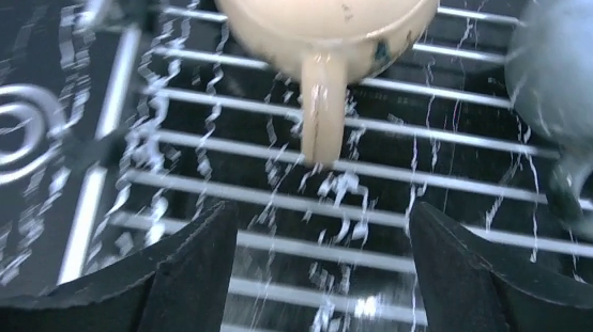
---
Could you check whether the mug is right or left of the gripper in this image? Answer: right
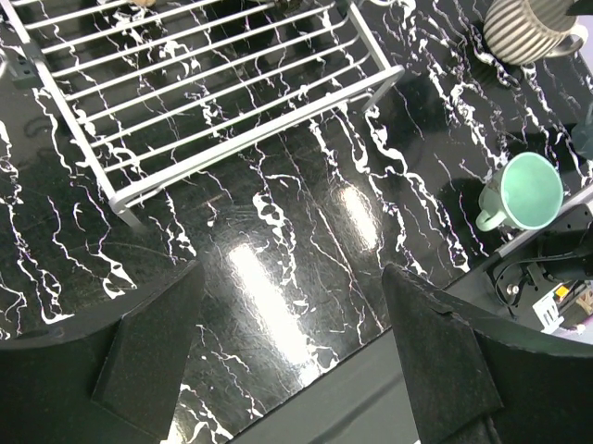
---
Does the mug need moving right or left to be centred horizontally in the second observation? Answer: left
